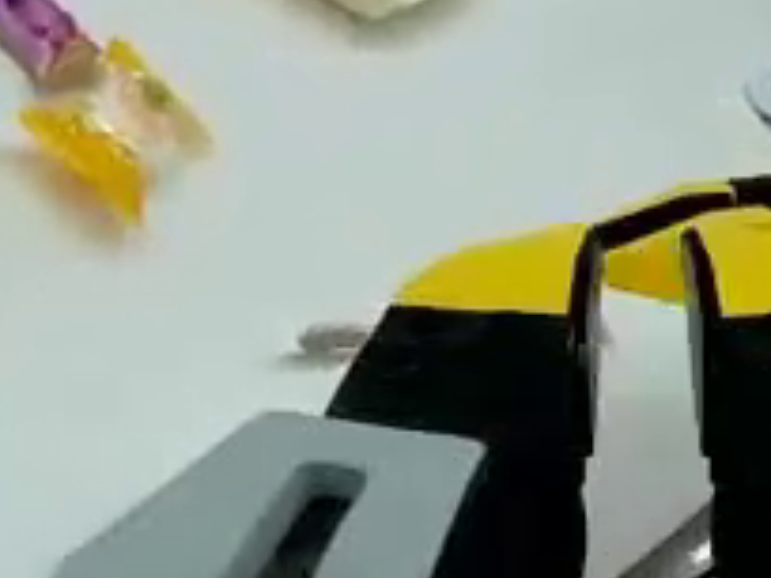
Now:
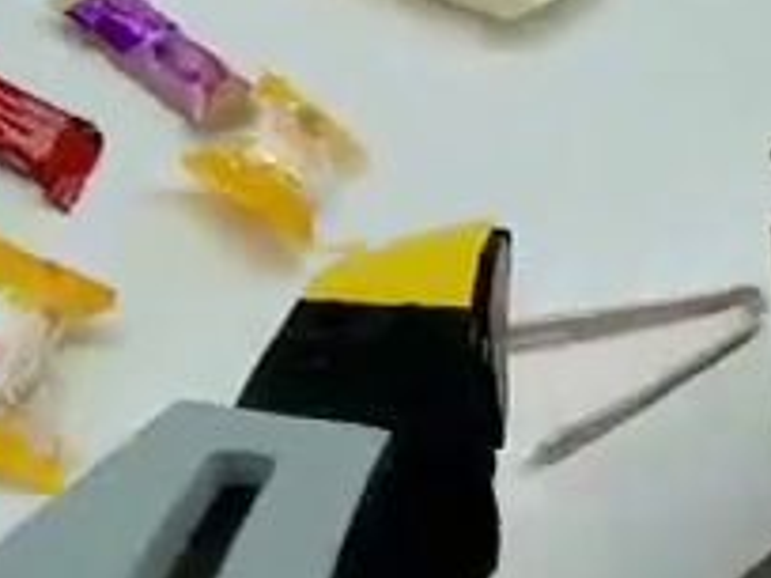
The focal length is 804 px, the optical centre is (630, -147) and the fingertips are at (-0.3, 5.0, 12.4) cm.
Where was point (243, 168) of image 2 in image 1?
[81, 133]
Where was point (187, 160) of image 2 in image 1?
[25, 117]
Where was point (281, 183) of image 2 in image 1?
[117, 154]
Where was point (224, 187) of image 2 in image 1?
[60, 150]
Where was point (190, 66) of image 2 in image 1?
[41, 20]
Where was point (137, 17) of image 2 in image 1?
out of view
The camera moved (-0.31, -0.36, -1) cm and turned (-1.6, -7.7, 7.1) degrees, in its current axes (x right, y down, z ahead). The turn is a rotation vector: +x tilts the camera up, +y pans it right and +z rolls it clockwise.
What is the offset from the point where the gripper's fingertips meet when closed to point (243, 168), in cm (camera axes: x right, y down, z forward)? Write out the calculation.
Match in image 1: (81, 133)
Lens distortion: too large to triangulate
Depth by eye ≈ 22.9 cm
Right of the camera ≈ -12.8 cm
Down from the camera ≈ 10.4 cm
From the fingertips = (right, down, depth) - fingertips = (-12.8, 10.4, 22.9) - (-0.3, 5.0, 12.4) = (-12.5, 5.4, 10.5) cm
Is that point where the fingertips would close? no
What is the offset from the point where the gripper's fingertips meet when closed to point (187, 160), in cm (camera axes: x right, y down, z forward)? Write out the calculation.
Match in image 1: (25, 117)
Lens distortion: too large to triangulate
Depth by eye ≈ 22.1 cm
Right of the camera ≈ -14.6 cm
Down from the camera ≈ 10.1 cm
From the fingertips = (right, down, depth) - fingertips = (-14.6, 10.1, 22.1) - (-0.3, 5.0, 12.4) = (-14.3, 5.1, 9.7) cm
Is that point where the fingertips would close? no
